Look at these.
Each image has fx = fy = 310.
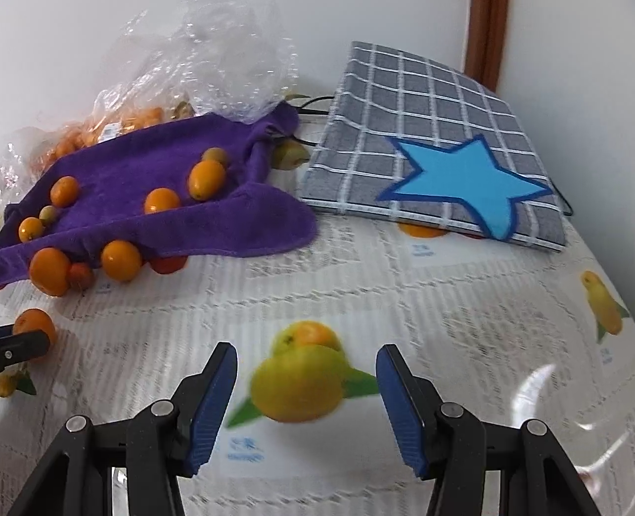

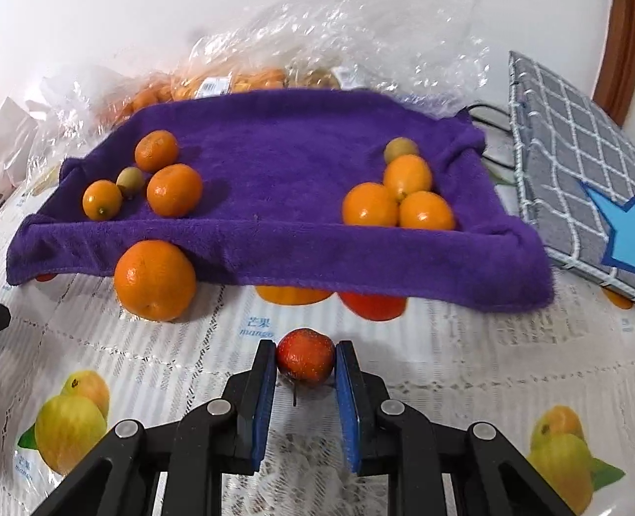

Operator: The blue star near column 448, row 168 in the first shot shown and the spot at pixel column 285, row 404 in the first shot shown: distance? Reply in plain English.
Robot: Roughly 23.5 cm in a straight line.
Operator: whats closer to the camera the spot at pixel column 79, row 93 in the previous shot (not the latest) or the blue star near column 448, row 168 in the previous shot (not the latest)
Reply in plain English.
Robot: The blue star near column 448, row 168 in the previous shot (not the latest) is the nearer one.
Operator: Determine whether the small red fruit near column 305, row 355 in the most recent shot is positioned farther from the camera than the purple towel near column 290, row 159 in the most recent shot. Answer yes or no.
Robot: No.
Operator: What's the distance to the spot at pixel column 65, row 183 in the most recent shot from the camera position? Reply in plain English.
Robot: Maybe 19.2 cm.
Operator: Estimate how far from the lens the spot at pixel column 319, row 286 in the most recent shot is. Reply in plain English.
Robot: About 15.5 cm from the camera.
